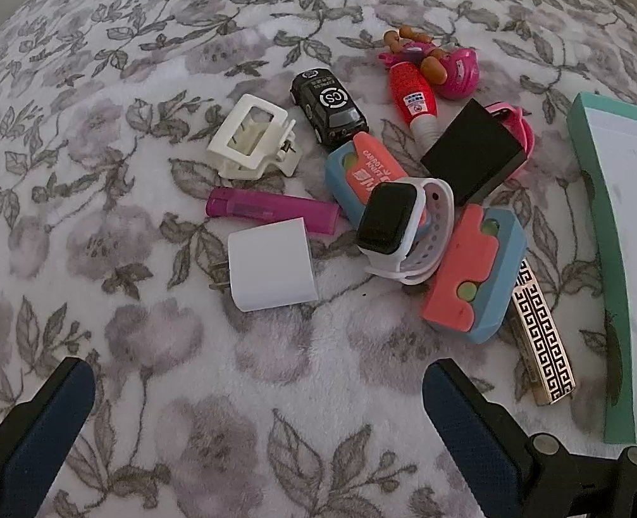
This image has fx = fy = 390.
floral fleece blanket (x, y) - (x=145, y=449)
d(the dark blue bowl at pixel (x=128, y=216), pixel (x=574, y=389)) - can't see any dark blue bowl
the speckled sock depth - not in frame
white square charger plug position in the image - (x=271, y=266)
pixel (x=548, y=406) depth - 17.4cm
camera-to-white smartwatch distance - 17.6cm
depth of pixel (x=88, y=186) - 25.5cm
